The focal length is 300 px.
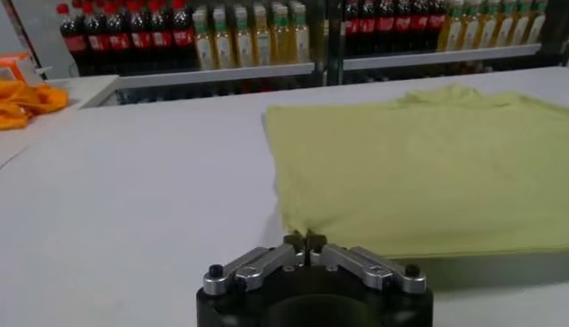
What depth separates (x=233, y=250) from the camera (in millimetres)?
286

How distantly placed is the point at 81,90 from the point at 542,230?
3.035ft

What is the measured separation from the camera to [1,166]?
436 mm

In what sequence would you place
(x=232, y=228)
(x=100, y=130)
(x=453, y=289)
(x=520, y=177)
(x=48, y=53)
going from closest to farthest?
(x=453, y=289) < (x=232, y=228) < (x=520, y=177) < (x=100, y=130) < (x=48, y=53)

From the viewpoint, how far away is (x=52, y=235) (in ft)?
1.020

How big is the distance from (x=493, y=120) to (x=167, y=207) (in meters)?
0.509

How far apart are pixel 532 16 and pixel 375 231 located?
1459mm

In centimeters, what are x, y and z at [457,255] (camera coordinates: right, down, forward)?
(14.2, 7.6, 24.1)

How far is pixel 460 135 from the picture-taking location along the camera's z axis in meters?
0.441

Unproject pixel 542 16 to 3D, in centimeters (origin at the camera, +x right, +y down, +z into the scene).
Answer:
(104.3, -59.3, 119.4)

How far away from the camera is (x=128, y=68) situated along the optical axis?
1066mm

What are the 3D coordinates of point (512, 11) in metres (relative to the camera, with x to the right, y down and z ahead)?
(0.909, -0.605, 1.173)

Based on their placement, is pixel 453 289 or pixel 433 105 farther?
pixel 433 105

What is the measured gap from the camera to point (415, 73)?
1.438 m

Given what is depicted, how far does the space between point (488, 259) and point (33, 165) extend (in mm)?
585

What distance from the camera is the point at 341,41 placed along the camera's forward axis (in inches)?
40.42

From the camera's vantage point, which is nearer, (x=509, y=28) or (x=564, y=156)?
(x=564, y=156)

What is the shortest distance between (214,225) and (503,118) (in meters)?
0.486

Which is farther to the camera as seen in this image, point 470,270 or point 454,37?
point 454,37

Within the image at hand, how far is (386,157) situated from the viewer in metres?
0.396

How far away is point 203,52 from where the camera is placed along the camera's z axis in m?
1.071

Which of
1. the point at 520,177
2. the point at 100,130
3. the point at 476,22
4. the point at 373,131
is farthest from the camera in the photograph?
the point at 476,22

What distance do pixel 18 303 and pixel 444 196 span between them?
0.414 meters
